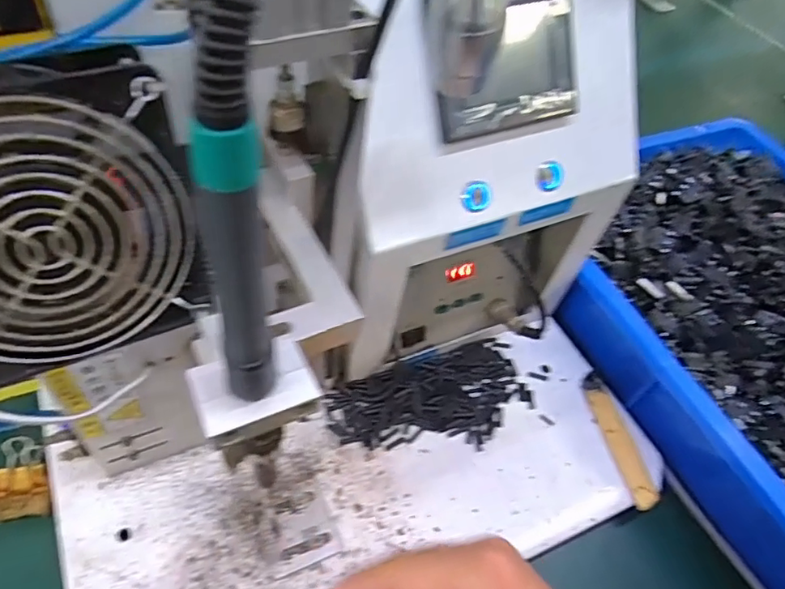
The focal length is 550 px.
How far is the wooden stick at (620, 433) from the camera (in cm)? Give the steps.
Opposite edges: (588, 374), (651, 509)
Actual span: about 10.9 cm
Span in pixels = sqrt((651 - 588)^2 + (509 - 374)^2) = 149 px
Distance from the camera = focal length * actual span / span in pixels = 550 * 10.9 / 149 = 40.2 cm
